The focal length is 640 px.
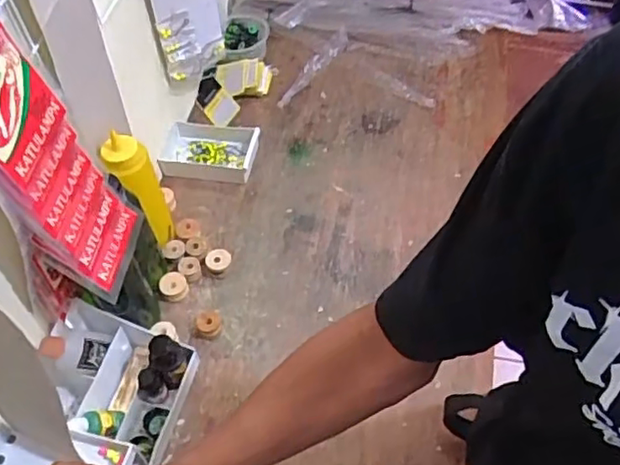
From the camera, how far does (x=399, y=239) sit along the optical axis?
885 millimetres

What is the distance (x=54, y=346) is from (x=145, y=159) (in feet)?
0.777

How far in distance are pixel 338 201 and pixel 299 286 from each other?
151 millimetres

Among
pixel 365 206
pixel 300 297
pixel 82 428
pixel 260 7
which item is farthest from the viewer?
pixel 260 7

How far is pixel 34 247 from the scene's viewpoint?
585 mm

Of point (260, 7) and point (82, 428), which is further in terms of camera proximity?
point (260, 7)

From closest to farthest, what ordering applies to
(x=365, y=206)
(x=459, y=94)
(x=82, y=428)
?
(x=82, y=428), (x=365, y=206), (x=459, y=94)

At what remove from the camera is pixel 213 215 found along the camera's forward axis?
0.909m

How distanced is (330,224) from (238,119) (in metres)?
0.253

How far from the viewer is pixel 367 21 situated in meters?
1.115

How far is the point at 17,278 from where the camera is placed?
0.630 metres

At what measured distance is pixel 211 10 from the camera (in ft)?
2.991

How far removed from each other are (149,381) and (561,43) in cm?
98.8

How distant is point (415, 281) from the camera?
1.381ft

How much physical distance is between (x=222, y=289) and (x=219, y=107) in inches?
13.26

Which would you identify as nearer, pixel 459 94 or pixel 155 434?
pixel 155 434

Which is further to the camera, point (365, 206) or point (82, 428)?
point (365, 206)

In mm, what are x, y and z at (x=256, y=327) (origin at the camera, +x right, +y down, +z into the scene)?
(-68, 120, 801)

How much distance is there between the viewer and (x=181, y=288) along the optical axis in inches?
32.41

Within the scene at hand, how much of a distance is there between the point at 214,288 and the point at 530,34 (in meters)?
0.765

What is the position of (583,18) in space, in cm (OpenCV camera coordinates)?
(53.9, -42.1, 126.8)

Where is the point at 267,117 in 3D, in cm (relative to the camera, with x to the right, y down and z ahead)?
(-6.9, -18.6, 103.2)

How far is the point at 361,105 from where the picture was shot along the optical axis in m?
1.046
